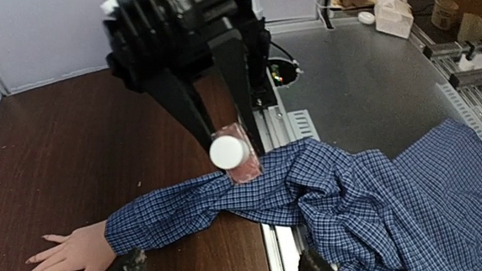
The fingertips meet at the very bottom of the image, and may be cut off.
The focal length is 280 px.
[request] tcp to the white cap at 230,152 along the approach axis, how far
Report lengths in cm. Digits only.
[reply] 5.1
